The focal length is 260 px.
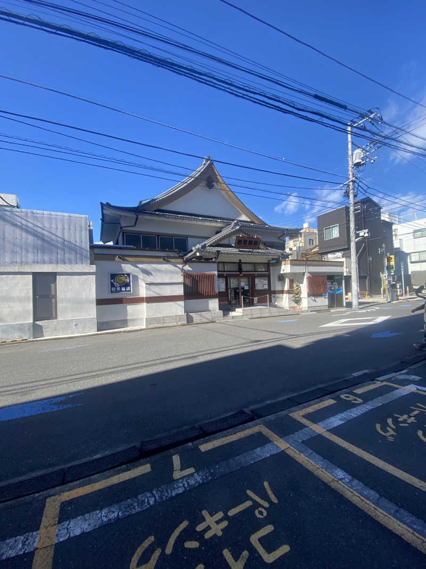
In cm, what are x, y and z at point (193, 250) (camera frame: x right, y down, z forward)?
(-114, -191, 1472)

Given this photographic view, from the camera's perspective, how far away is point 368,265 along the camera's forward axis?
32906 millimetres

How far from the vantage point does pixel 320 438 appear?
312cm

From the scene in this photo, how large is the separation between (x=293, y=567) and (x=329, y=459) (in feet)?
4.21

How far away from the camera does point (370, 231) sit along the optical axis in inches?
1291

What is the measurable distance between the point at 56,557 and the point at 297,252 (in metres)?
23.4

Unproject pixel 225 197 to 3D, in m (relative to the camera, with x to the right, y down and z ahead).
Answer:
(0.97, -6.79, 20.09)

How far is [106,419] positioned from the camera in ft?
12.3

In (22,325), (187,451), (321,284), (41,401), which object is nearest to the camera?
(187,451)

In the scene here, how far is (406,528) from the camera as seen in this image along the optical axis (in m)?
1.97

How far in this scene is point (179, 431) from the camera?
3.34 m

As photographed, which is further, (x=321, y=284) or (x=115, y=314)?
(x=321, y=284)

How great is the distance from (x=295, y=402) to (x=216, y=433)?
58.4 inches

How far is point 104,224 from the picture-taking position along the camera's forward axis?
17.2 metres

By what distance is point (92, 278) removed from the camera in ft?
38.8

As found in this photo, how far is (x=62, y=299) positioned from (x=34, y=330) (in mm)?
1586

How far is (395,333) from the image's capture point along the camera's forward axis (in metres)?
9.48

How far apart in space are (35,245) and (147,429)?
10.8m

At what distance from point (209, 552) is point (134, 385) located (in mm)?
3574

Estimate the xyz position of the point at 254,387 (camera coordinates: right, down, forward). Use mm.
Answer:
(764, 1902, 4785)

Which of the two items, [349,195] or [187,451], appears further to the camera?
[349,195]

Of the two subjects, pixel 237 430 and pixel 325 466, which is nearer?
pixel 325 466

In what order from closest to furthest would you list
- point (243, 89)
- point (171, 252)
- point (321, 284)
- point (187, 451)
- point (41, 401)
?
point (187, 451), point (41, 401), point (243, 89), point (171, 252), point (321, 284)
